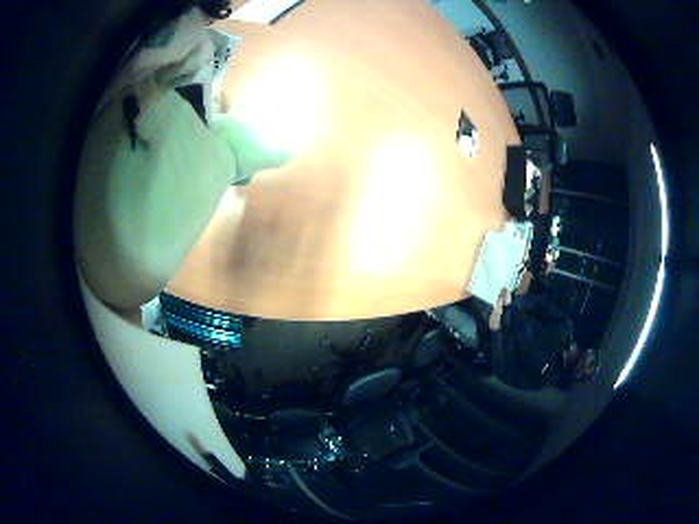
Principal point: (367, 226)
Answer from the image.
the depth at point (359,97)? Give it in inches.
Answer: 11.9 in.
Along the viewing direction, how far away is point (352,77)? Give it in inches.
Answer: 11.2 in.
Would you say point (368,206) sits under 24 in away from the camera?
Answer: Yes.
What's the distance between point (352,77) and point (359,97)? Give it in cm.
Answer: 5.3 cm.
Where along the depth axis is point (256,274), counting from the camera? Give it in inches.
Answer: 10.6 in.
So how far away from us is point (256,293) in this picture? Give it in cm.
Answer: 27.3 cm.
